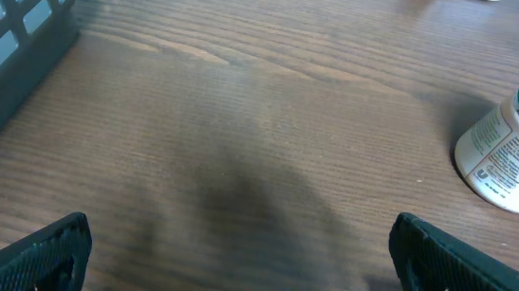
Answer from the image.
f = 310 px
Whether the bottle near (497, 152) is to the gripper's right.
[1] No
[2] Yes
[2]
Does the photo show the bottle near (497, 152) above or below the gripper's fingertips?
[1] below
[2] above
[2]
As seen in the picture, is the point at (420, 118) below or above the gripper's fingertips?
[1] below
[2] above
[2]
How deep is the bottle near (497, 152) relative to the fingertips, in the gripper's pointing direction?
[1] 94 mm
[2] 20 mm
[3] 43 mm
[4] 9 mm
[1]
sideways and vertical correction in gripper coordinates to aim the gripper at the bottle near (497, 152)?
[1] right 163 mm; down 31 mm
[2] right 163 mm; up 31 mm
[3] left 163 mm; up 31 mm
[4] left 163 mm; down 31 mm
[1]
